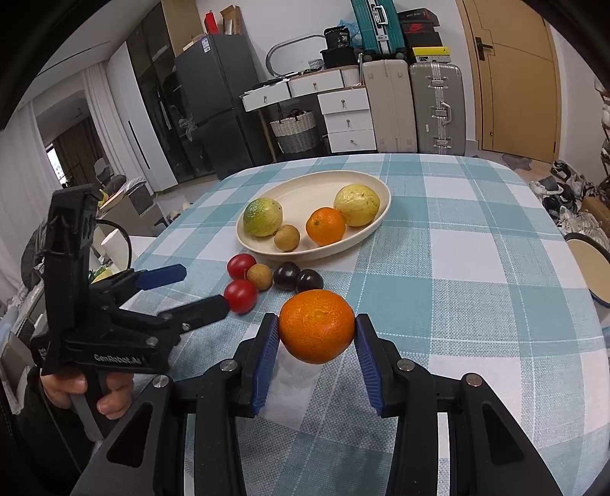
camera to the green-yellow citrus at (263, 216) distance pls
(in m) 0.262 meters
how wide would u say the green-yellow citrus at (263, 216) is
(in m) 0.050 meters
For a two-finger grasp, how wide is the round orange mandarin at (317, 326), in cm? 3.9 centimeters
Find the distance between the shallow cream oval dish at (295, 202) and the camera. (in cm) 33.5 centimeters
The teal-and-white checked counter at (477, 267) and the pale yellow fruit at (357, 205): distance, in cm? 13.1 centimeters
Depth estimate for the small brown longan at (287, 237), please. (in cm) 24.2 centimeters
